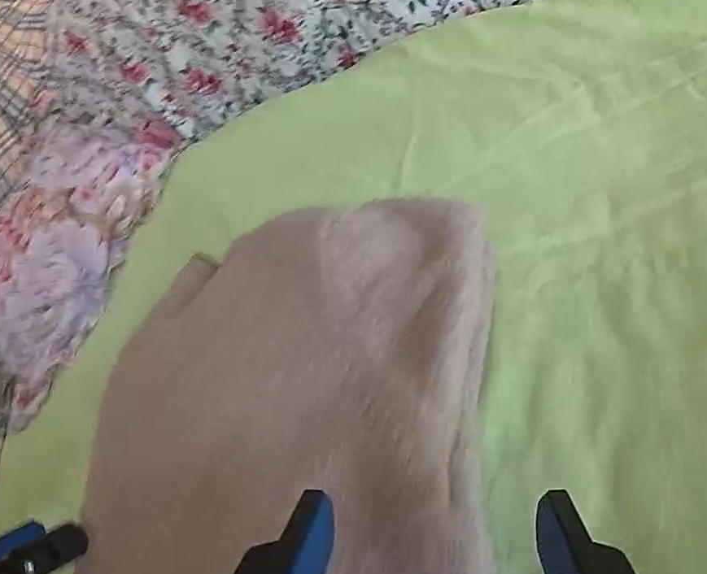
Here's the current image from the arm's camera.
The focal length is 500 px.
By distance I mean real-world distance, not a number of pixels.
The segment joining the spot at [351, 521] and the spot at [355, 15] has a length of 472 mm.
Between the spot at [355, 15] and the spot at [460, 98], the one that lies farther from the camera is the spot at [355, 15].
Of the spot at [163, 468] and the spot at [364, 438], the one nearer the lens is the spot at [364, 438].
The estimated depth of the spot at [355, 31] from the camera is 476 mm.
The camera is separated from the spot at [351, 521] by 149 mm.
The camera sees the spot at [512, 363] at a depth of 219 mm.
The distance from the spot at [460, 98] to the spot at [364, 438] is 302 mm.
